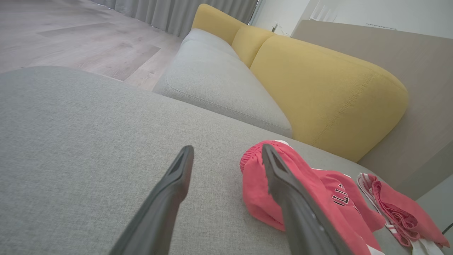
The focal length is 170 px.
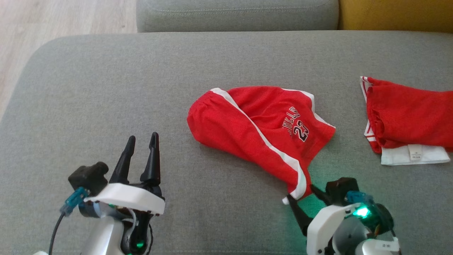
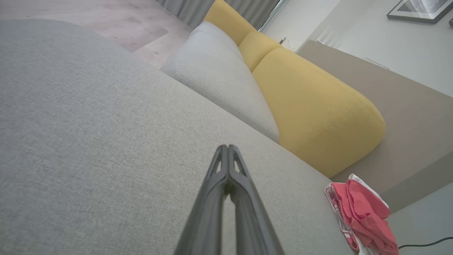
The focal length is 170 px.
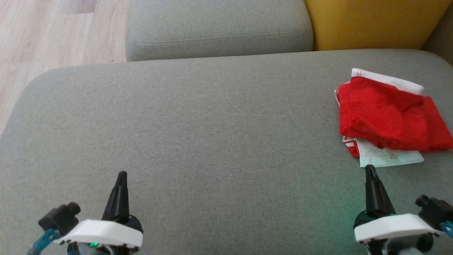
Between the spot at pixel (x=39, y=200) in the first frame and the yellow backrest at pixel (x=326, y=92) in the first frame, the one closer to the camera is the spot at pixel (x=39, y=200) in the first frame.
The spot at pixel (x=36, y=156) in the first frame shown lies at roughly 17.0 centimeters from the camera.
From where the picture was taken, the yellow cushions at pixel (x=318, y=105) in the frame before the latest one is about 75.0 centimeters away.
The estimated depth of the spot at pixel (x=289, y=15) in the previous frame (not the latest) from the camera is 239.6 centimeters.
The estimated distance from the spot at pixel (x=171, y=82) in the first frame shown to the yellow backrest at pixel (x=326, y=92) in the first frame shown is 58.6 centimeters.
